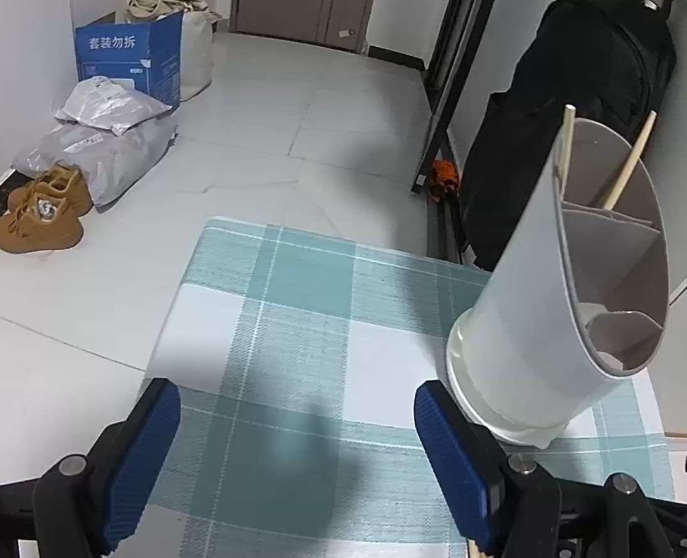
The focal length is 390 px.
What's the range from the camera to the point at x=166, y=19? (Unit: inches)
35.2 in

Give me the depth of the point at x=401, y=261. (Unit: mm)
316 mm

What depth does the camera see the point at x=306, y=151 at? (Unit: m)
1.189 m

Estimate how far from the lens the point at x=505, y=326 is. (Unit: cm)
19.5 cm

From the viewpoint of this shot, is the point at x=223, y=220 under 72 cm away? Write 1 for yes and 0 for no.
1

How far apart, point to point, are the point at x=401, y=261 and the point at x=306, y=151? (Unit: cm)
97.0 cm

